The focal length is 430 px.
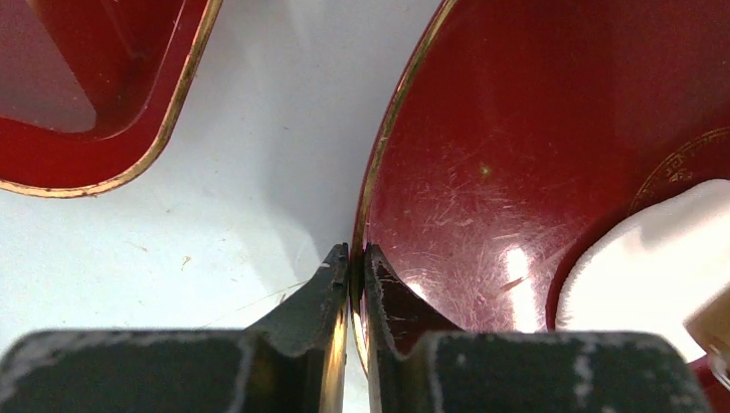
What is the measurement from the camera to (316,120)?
0.130 meters

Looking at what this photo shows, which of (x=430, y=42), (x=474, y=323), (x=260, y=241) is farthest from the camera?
(x=474, y=323)

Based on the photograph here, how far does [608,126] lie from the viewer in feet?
0.489

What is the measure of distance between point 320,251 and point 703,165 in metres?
0.149

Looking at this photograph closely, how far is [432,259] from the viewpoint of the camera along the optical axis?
0.514ft

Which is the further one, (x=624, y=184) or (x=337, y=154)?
(x=624, y=184)

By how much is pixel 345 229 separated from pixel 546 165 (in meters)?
0.073

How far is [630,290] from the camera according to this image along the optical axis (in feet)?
0.599

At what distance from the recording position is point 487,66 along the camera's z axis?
0.129 m

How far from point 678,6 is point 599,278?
10.1cm

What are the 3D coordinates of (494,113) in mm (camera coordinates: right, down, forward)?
(41, -30, 137)

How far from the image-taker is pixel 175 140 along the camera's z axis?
4.92 inches

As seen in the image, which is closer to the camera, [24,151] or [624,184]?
[24,151]

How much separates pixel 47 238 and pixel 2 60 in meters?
0.053

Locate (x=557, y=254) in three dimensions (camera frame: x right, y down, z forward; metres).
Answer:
(0.075, 0.019, 0.169)

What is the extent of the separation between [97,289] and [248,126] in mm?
77

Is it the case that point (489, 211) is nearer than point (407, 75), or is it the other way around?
point (407, 75)

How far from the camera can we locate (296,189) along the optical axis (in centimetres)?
14.0

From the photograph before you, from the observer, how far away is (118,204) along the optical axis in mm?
130

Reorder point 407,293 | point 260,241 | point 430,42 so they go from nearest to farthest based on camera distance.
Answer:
point 407,293 < point 430,42 < point 260,241

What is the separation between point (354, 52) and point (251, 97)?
0.032 metres

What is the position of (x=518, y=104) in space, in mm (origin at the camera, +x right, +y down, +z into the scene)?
(49, -33, 137)

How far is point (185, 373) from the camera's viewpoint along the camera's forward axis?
32 mm
